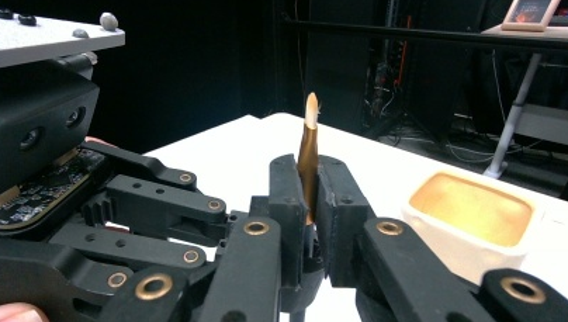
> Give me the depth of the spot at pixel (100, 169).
about 13 cm
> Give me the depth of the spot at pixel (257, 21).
about 150 cm
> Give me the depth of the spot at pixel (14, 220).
about 10 cm
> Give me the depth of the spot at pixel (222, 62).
about 152 cm
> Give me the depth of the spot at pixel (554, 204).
about 42 cm
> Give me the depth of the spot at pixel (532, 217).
about 22 cm
